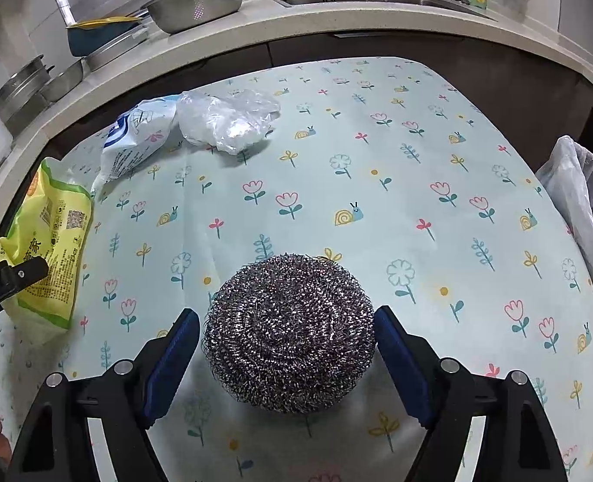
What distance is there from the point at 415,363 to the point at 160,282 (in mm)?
157

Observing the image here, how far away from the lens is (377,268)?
0.477ft

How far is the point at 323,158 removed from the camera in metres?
0.201

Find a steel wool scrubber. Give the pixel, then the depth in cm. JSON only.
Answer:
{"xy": [289, 333], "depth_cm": 10.3}

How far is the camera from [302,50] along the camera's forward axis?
0.381m

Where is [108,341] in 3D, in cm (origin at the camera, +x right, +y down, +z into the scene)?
(-12.9, 7.0, 14.3)

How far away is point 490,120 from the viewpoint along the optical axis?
543 millimetres

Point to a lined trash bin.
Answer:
(591, 229)

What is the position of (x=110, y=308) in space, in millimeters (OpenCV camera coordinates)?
(-135, 49, 157)

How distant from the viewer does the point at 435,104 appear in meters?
0.230

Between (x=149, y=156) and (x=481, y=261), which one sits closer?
(x=481, y=261)

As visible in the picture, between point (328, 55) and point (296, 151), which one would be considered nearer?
point (296, 151)

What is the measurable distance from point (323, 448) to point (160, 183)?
0.778 feet

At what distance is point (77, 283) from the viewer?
0.578 ft

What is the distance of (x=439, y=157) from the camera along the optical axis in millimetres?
185

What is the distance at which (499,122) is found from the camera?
55.1 cm

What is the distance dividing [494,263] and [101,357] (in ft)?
0.867

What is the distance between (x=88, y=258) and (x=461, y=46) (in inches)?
27.92

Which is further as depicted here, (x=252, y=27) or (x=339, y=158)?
(x=252, y=27)
